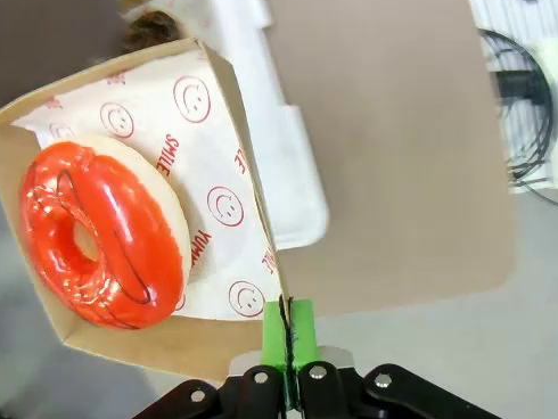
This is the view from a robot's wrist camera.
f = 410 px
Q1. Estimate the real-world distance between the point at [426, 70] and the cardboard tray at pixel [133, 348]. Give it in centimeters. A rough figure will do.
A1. I'd say 43 cm.

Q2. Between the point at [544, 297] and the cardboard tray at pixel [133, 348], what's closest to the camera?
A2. That's the cardboard tray at pixel [133, 348].

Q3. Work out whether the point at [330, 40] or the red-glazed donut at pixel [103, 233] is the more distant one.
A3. That would be the point at [330, 40].

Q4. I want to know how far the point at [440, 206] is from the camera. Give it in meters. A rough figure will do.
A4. 0.52 m from the camera.

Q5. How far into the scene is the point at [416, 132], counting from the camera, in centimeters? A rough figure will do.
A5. 49 cm or so.

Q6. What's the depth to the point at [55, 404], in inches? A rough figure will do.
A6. 101 in or so.

